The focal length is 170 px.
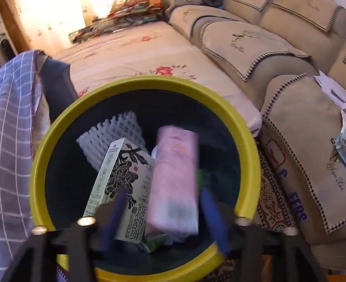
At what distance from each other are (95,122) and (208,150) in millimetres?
151

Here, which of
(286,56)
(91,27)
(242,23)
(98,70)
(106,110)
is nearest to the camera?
(106,110)

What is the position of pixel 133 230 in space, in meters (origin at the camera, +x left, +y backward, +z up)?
(0.046, -0.174, -0.105)

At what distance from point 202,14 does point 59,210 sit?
148.3 cm

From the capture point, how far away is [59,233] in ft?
0.205

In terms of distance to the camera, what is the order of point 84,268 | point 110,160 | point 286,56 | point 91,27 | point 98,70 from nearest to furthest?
point 84,268, point 110,160, point 286,56, point 98,70, point 91,27

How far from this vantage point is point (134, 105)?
219 mm

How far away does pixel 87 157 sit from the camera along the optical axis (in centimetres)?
19.1

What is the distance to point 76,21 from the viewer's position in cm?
165.2

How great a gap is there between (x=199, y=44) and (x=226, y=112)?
48.37 inches

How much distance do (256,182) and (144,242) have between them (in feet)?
0.519

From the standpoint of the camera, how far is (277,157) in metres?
0.719

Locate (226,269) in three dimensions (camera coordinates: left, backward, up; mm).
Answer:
(-246, -550, -561)

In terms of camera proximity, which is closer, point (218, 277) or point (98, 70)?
point (218, 277)

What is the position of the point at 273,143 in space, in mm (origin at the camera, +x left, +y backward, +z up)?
(-502, -725, -7)

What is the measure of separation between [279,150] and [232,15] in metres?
1.297

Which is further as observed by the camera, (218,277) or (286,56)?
(286,56)

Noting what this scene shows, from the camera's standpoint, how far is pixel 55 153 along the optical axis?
0.164m

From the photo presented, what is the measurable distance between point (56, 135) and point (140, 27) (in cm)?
205.9

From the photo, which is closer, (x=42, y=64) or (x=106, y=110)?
(x=106, y=110)

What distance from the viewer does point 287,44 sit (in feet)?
2.362

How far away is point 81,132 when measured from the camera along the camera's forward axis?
7.61 inches

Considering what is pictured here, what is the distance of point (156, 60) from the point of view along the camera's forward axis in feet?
3.704
